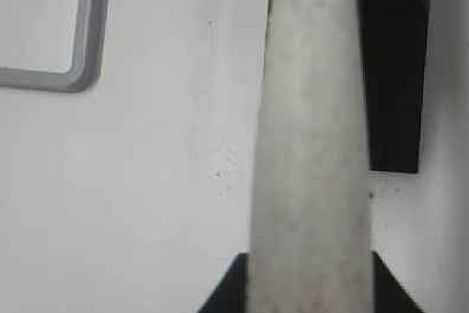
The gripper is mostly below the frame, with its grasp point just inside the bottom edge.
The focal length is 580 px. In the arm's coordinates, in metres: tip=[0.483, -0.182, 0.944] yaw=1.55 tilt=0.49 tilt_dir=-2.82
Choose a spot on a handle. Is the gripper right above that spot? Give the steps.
Handle: pixel (306, 175)
Going straight down, the gripper lands at: (309, 298)
Error right in the picture ≈ 0.006 m
Error up in the picture ≈ 0.025 m
Picture right, in the arm's axes = (cos(yaw), sin(yaw)) = (cos(1.55), sin(1.55)) = (0.021, 1.000)
Picture up, in the arm's axes = (-sin(yaw), cos(yaw)) = (-1.000, 0.021)
Move = error right × picture right + error up × picture up = 0.006 × (0.021, 1.000) + 0.025 × (-1.000, 0.021) = (-0.025, 0.007) m
Goal = tip + move = (0.483, -0.182) + (-0.025, 0.007) = (0.458, -0.175) m
Length of the move = √((-0.025)² + 0.007²) = 0.026 m
Lined up (within 0.02 m)? 0.026 ≥ 0.02, so no
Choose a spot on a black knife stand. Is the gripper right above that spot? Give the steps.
Black knife stand: pixel (397, 44)
Going straight down, the gripper lands at: (309, 298)
Error right in the picture ≈ 0.018 m
Error up in the picture ≈ 0.094 m
Picture right, in the arm's axes = (cos(yaw), sin(yaw)) = (cos(1.55), sin(1.55)) = (0.021, 1.000)
Picture up, in the arm's axes = (-sin(yaw), cos(yaw)) = (-1.000, 0.021)
Move = error right × picture right + error up × picture up = 0.018 × (0.021, 1.000) + 0.094 × (-1.000, 0.021) = (-0.094, 0.020) m
Goal = tip + move = (0.483, -0.182) + (-0.094, 0.020) = (0.389, -0.162) m
Length of the move = √((-0.094)² + 0.020²) = 0.096 m
Lined up (within 0.02 m)? 0.096 ≥ 0.02, so no
